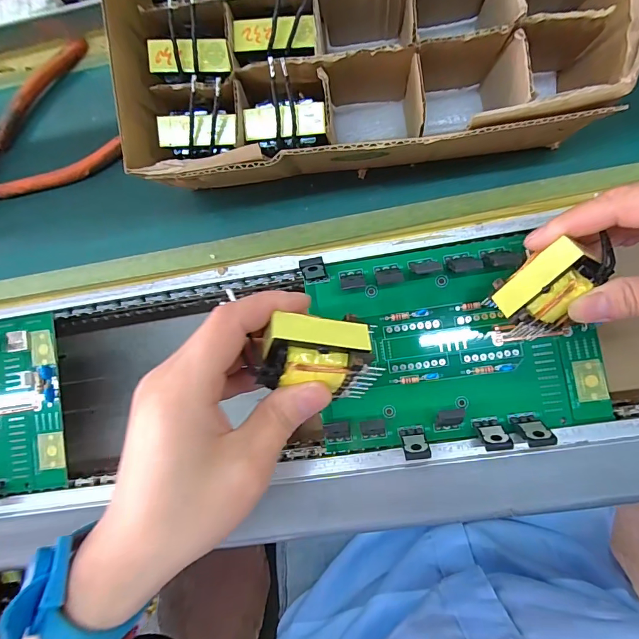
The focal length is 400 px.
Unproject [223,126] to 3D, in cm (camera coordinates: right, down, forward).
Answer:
(-5.4, -10.8, 22.4)

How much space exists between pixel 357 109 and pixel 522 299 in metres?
0.158

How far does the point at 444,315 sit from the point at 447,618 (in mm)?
182

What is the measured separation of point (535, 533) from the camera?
0.359 m

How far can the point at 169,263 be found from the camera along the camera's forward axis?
269 millimetres

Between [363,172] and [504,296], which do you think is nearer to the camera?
[504,296]

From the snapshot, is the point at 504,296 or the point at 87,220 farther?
the point at 87,220

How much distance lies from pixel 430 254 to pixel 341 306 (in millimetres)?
68

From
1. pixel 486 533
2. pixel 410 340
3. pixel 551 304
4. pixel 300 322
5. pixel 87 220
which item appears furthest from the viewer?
pixel 486 533

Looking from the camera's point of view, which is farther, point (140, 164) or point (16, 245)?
point (16, 245)

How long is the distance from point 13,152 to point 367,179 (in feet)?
0.890

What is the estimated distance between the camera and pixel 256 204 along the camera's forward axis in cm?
27.3

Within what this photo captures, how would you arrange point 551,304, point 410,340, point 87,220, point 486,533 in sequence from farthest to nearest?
point 486,533, point 87,220, point 410,340, point 551,304

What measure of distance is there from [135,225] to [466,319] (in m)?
0.246

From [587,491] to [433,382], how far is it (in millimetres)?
115

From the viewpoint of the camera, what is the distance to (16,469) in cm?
28.7

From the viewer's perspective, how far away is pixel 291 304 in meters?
0.185

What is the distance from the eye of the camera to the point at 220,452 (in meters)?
0.159

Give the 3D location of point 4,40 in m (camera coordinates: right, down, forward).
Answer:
(-0.243, -0.215, 0.309)

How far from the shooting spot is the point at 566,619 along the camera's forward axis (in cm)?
21.9

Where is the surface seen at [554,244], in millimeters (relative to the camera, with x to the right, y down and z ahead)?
(120, -38, 204)

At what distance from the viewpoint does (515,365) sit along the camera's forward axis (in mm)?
254

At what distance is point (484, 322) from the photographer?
0.259 m
